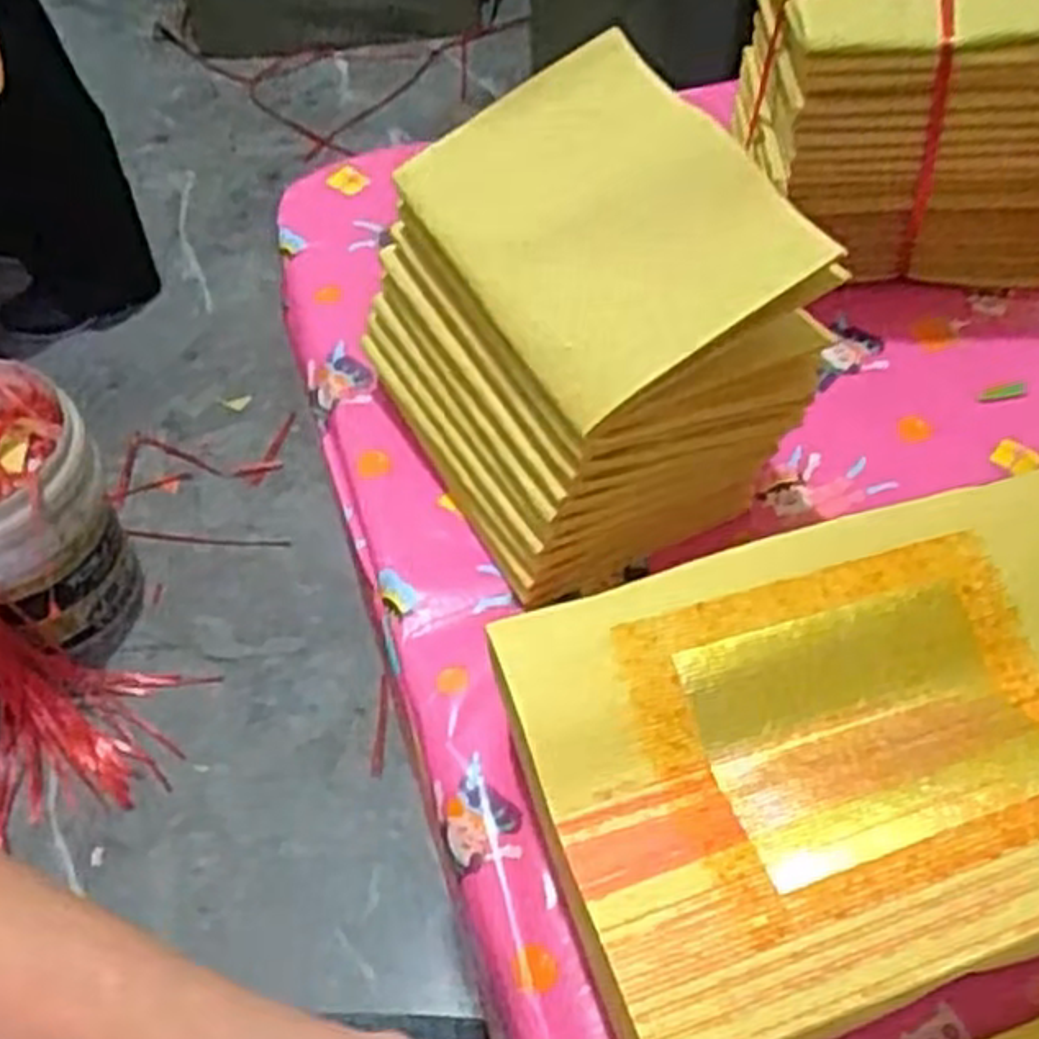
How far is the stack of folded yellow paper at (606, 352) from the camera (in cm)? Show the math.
Edge pixels: (471, 117), (733, 517)
Physical size ≈ 20.2 cm
Size in the image = √((733 − 471)² + (517 − 117)²) = 478 px
Focal length ≈ 1120 px
Depth = focal length × physical size ÷ size in the image = 1120 × 20.2 ÷ 478 = 47.3 cm
